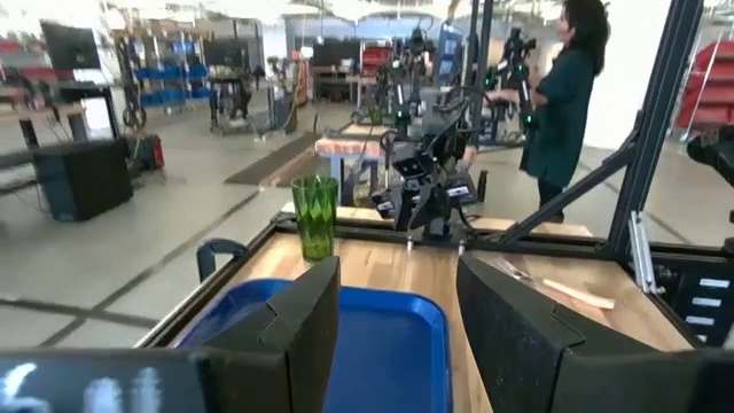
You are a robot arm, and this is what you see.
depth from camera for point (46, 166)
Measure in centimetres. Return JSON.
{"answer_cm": 289.6}

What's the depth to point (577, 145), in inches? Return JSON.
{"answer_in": 71.9}

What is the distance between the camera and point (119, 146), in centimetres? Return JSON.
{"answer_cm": 333.8}

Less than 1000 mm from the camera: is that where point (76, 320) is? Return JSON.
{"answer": false}

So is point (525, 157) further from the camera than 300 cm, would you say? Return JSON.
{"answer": false}

